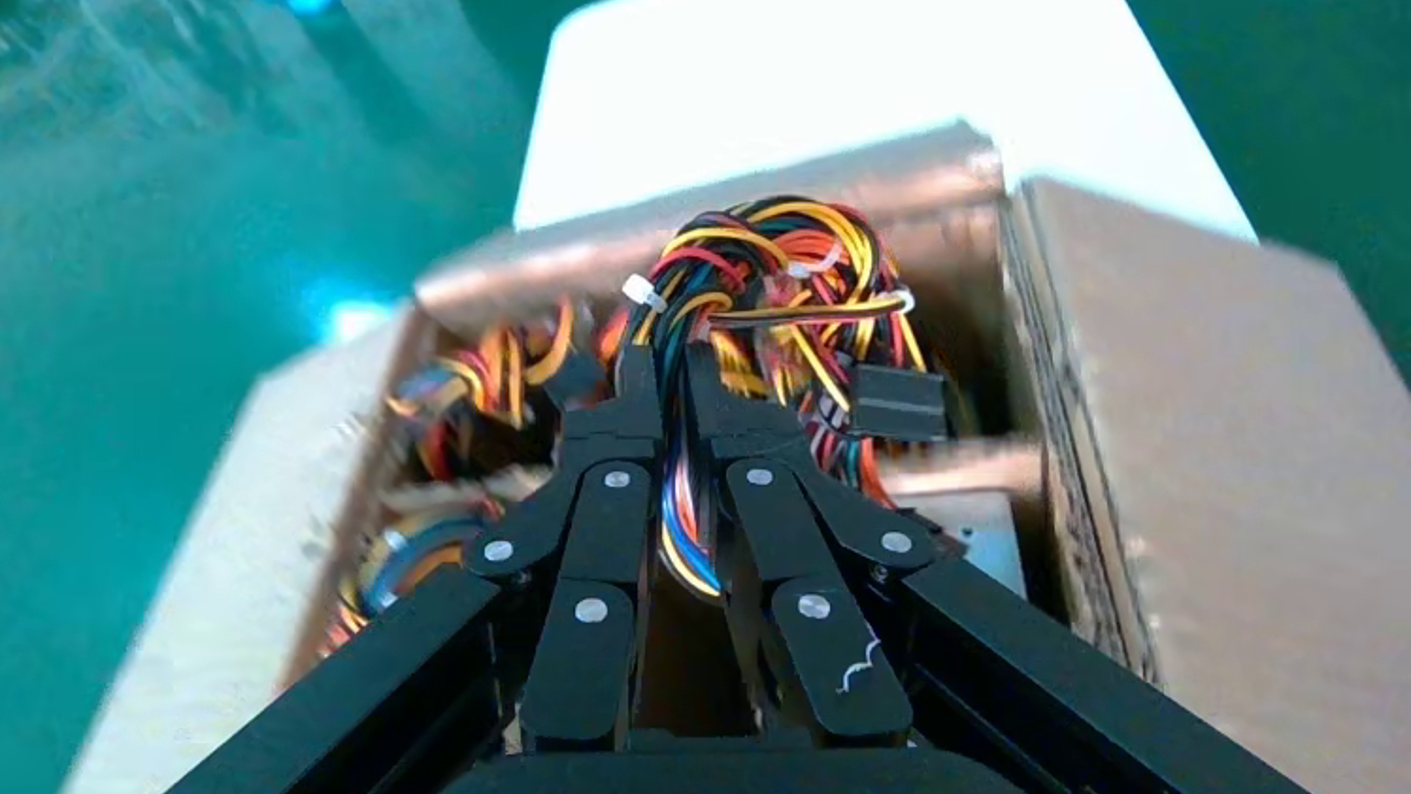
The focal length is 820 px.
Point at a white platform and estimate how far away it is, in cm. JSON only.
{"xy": [936, 16], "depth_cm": 80.2}
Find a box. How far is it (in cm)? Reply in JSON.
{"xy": [1191, 449], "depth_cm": 22.3}
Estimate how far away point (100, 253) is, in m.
2.50
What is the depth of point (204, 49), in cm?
320.5
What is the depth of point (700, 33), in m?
0.95
